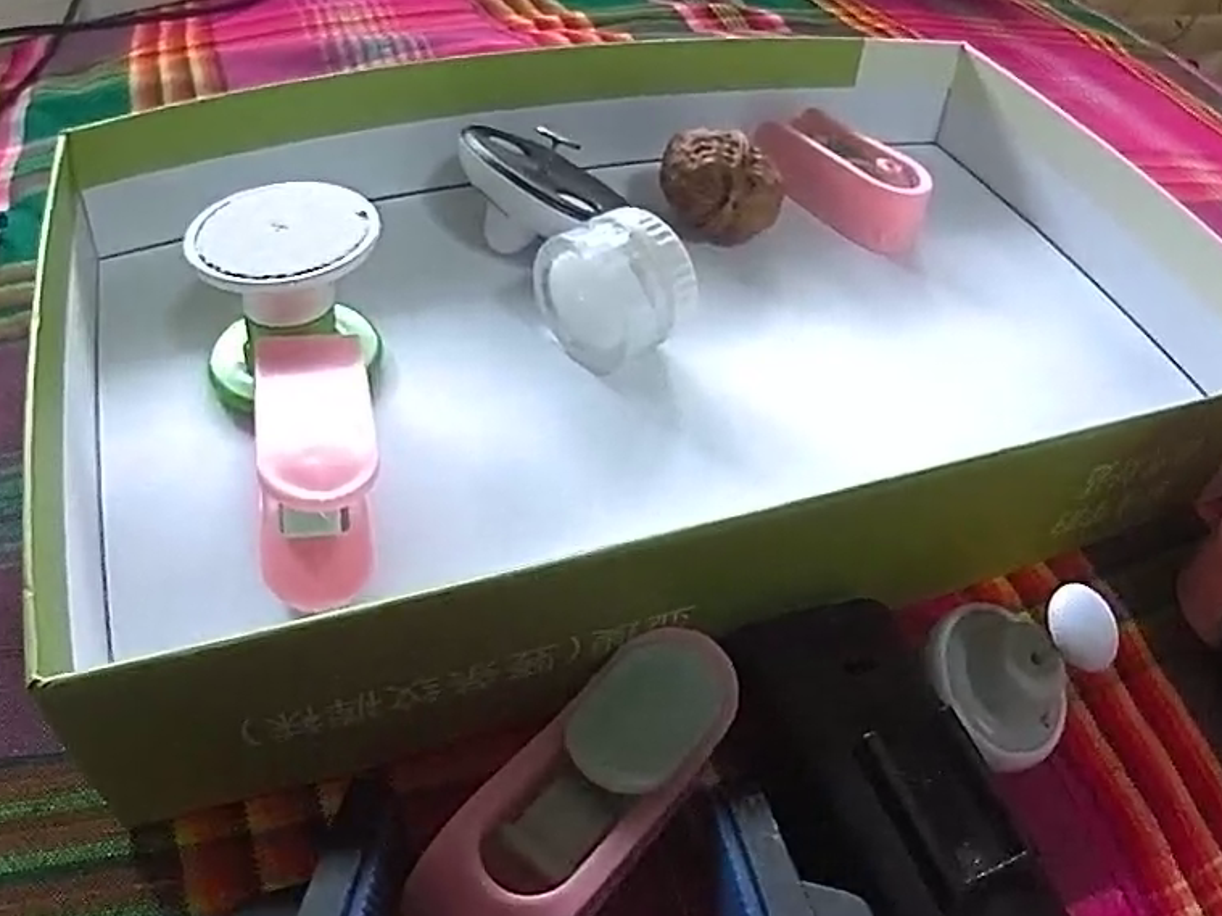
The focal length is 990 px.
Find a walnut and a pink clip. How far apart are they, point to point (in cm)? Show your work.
Walnut: pixel (726, 192), depth ≈ 20.3 cm
Pink clip: pixel (314, 396), depth ≈ 14.4 cm
Gap across the image ≈ 9.2 cm
Depth gap = 20.3 - 14.4 = 5.9 cm
Straight-line distance = √(gap across the image² + depth gap²) = √(9.2² + 5.9²) = 10.9 cm
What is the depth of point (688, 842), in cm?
12.9
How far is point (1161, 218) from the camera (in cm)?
19.6
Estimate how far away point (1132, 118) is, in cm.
31.3
